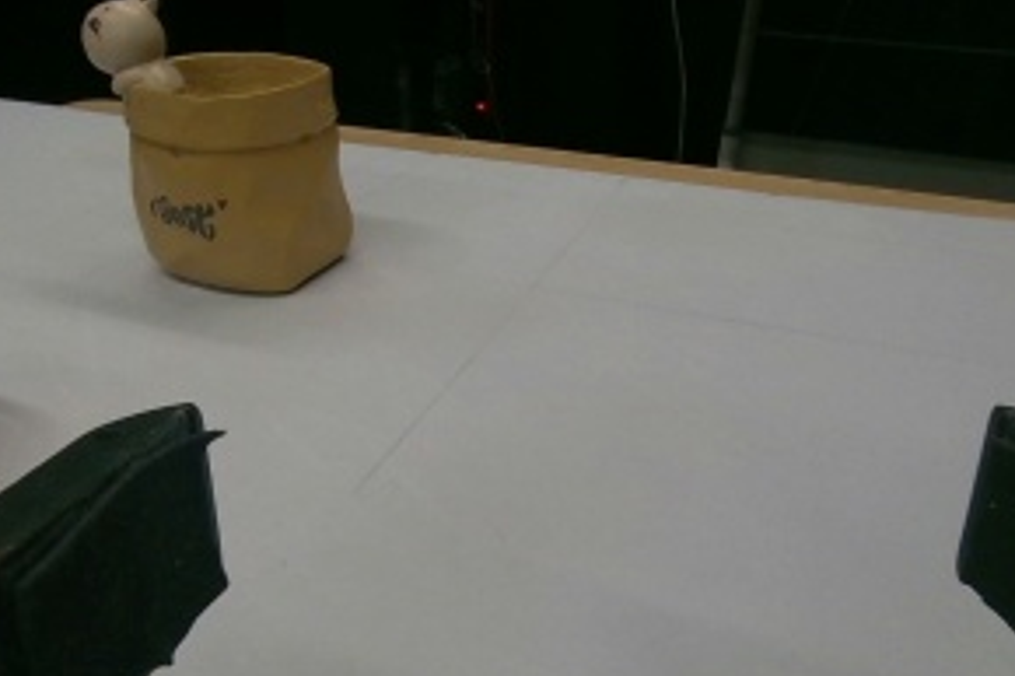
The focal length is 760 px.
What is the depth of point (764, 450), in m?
0.22
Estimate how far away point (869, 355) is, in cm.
26.2
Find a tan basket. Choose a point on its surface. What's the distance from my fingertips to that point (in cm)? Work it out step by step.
Where the fingertips would meet: at (583, 454), depth ≈ 11.2 cm
Tan basket: at (232, 138), depth ≈ 26.5 cm
Forward = object depth − fingertip depth = 26.5 − 11.2 = 15.3 cm
Right of the fingertips ≈ -11.0 cm
Down from the fingertips ≈ -10.1 cm
Straight-line distance = √(forward² + right² + down²) = √(15.3² + (-11.0)² + (-10.1)²) = 21.4 cm
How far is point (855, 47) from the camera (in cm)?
145.8
